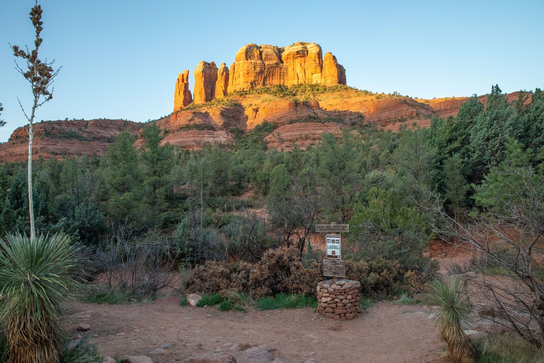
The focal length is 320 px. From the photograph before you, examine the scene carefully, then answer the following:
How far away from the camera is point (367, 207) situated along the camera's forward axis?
1345cm

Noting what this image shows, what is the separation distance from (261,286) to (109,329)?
145 inches

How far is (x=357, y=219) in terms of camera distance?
494 inches

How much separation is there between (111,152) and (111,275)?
1088 centimetres

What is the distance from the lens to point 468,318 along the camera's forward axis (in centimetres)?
454

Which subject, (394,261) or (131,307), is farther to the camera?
(394,261)

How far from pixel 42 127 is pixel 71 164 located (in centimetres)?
4434

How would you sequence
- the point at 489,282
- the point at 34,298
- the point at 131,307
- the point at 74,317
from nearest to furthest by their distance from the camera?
the point at 34,298, the point at 489,282, the point at 74,317, the point at 131,307

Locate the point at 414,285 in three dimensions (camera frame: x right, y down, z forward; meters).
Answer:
(3.86, 2.81, 8.64)

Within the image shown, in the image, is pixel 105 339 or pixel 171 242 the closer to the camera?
pixel 105 339

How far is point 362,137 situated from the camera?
49375mm

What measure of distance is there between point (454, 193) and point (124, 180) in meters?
17.3

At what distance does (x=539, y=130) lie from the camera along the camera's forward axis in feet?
54.7

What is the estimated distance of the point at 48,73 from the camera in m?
6.68

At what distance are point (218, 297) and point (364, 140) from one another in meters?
39.5

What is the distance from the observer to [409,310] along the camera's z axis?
7.32m

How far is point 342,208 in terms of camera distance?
1775 centimetres

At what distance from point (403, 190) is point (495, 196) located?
6.25m

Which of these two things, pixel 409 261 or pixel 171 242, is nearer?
pixel 409 261

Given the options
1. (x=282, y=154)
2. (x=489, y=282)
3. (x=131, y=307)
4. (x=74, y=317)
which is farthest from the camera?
(x=282, y=154)

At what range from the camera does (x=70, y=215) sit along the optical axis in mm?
13141

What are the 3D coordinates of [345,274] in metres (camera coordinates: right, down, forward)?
(1.66, 2.13, 7.27)

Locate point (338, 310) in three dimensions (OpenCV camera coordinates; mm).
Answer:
(1434, 2777, 6898)
